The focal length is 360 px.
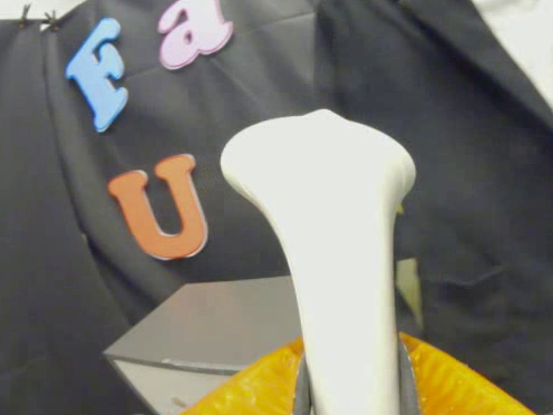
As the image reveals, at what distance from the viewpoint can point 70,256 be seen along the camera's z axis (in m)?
0.93

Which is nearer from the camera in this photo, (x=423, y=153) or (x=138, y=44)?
(x=423, y=153)

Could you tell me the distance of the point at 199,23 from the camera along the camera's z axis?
741 millimetres

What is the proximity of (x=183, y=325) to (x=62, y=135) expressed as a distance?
0.75 metres

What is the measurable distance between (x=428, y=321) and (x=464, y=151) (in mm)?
204

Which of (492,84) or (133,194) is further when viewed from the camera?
(133,194)

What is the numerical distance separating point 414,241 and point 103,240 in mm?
906

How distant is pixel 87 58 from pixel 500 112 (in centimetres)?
104.7

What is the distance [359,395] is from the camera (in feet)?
0.34

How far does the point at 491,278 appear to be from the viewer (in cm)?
27.4

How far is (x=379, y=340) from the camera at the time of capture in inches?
4.47

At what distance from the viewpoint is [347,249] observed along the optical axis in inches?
4.96

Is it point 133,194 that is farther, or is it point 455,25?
point 133,194

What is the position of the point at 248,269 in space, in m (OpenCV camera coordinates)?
(-0.075, 0.175, 0.886)

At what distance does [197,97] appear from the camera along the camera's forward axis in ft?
2.65

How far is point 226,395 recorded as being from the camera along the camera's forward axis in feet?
0.32

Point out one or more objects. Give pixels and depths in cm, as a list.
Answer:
- white shirt [533,29]: 24.4 cm
- smooth white plastic garment steamer [338,280]: 12.2 cm
- dark buttoned jacket [527,157]: 25.6 cm

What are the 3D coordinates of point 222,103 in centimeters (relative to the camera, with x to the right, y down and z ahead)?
(-13.3, -26.9, 79.1)
